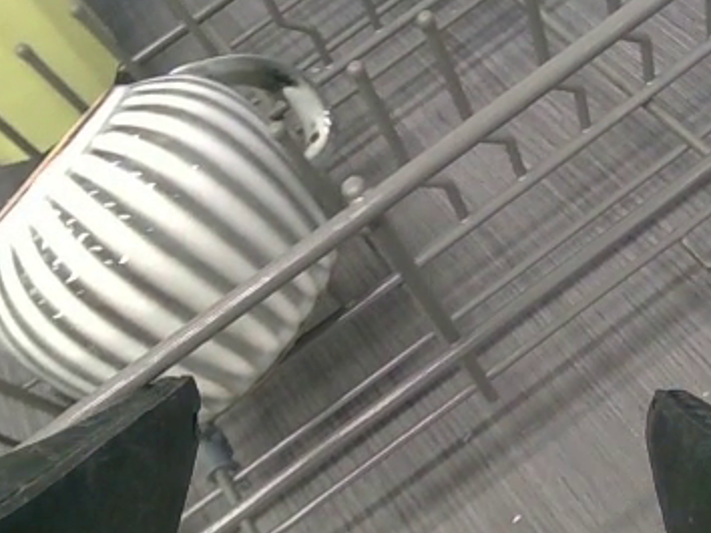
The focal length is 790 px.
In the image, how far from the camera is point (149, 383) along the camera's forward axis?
148 mm

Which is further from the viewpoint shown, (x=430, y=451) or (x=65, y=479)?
(x=430, y=451)

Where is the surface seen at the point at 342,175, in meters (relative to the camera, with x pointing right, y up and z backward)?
(-0.005, 0.040, -0.356)

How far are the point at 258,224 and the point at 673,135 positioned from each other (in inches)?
7.33

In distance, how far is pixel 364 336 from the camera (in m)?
0.314

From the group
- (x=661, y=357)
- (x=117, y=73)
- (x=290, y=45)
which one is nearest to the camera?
(x=661, y=357)

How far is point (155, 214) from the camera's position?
19.7cm

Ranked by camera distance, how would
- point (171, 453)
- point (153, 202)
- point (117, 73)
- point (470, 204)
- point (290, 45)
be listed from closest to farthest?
point (171, 453) → point (153, 202) → point (470, 204) → point (117, 73) → point (290, 45)

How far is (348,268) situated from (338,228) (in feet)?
0.637

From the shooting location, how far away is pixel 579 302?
0.272m

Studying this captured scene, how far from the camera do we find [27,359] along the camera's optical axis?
0.708ft

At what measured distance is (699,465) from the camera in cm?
11.5

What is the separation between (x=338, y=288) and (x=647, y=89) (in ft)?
0.468

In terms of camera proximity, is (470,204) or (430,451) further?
(470,204)

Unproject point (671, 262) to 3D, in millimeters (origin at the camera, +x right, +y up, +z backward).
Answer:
(117, 2, -283)

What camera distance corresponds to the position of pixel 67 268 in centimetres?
19.8

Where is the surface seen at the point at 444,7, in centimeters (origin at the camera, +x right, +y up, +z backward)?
(4.3, 12.3, -38.0)

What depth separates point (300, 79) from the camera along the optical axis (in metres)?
0.277

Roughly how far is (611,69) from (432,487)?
0.190m

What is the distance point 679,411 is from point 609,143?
0.210m

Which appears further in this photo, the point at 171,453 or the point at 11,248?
the point at 11,248

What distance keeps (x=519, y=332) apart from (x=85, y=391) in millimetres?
154

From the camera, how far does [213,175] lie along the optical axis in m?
0.204
